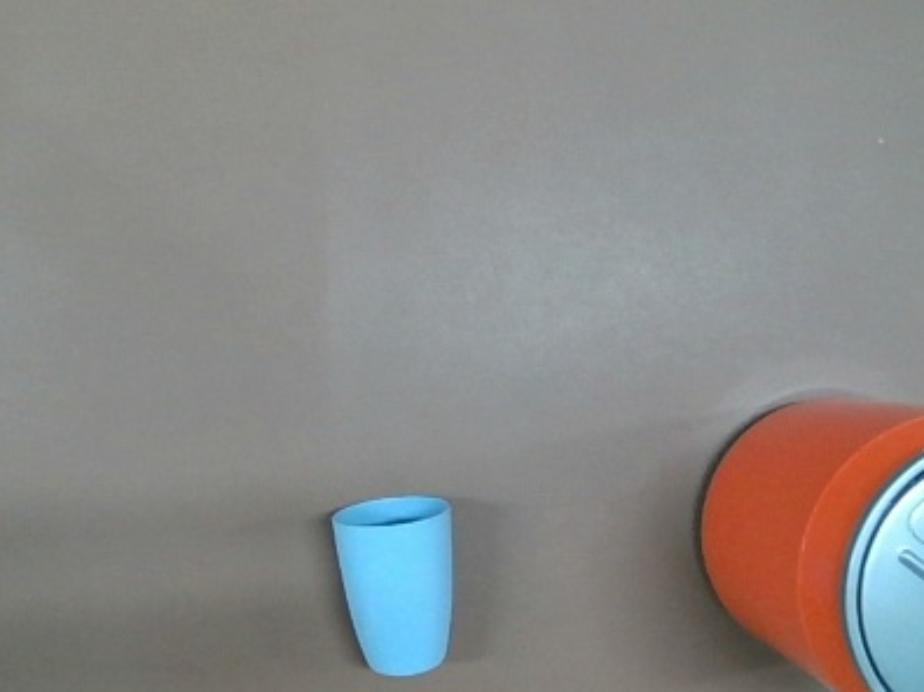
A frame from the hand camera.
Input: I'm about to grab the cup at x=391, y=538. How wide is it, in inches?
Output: 3
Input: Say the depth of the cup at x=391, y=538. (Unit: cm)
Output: 57
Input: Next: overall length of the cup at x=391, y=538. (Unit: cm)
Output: 12
